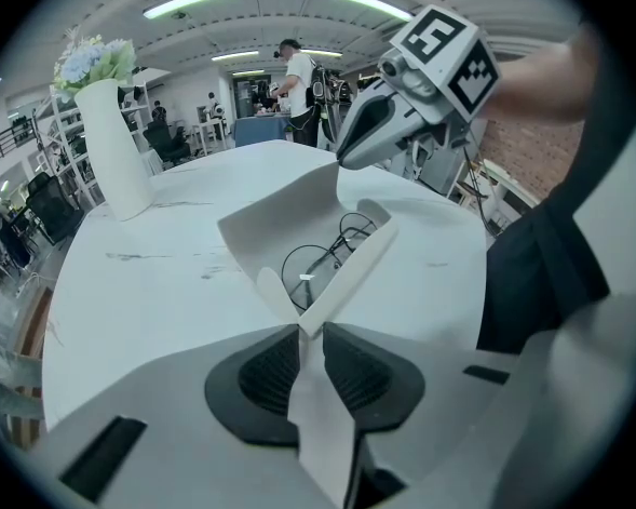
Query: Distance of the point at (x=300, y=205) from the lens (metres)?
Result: Depth: 0.17 metres.
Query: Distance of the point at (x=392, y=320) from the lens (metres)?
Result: Depth: 0.12 metres.
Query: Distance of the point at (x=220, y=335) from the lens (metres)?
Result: Depth: 0.11 metres.
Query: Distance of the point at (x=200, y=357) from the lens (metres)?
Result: Depth: 0.10 metres.
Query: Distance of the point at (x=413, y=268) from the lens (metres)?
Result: Depth: 0.16 metres.
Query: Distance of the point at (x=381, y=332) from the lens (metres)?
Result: Depth: 0.12 metres.
